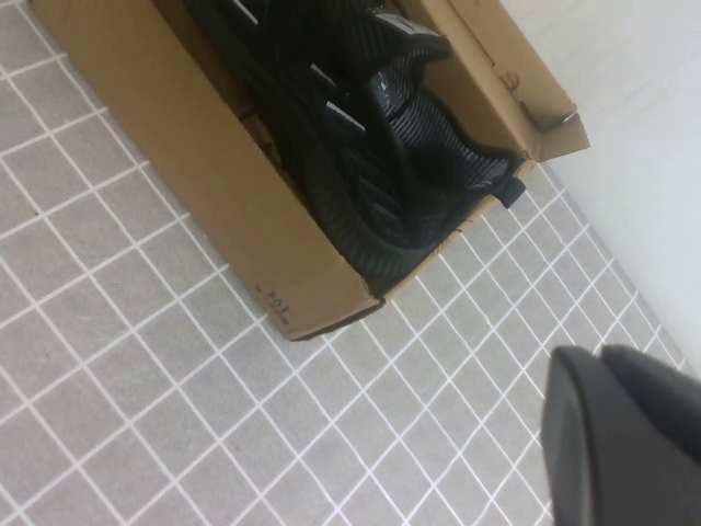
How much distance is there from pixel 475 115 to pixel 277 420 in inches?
11.34

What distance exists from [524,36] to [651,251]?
0.273 m

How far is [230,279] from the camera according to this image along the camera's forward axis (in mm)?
501

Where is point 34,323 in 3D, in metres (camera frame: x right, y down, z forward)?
(-0.194, 0.034, 0.421)

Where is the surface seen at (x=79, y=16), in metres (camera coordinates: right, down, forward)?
(-0.176, -0.171, 0.448)

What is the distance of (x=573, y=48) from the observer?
66.5 centimetres

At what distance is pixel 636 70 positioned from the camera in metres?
0.638

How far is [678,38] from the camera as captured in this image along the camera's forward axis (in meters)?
0.598

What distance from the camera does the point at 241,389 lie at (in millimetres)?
479

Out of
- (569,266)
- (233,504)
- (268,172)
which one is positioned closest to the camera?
(268,172)

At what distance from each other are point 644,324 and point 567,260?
0.411 feet

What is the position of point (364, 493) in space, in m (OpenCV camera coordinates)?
(0.018, 0.170, 0.504)

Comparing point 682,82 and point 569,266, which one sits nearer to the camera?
point 682,82

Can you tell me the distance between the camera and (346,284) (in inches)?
16.38

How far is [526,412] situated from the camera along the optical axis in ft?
2.021

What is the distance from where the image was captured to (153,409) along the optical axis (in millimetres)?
443

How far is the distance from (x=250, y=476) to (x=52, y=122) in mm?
285

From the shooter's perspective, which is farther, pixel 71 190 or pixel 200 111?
pixel 71 190

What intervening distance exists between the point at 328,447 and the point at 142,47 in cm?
30.9

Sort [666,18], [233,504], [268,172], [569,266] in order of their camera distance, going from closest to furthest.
[268,172], [233,504], [666,18], [569,266]

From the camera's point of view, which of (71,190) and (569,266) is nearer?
(71,190)

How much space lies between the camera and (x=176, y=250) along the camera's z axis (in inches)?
19.13

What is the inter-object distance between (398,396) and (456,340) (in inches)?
3.44
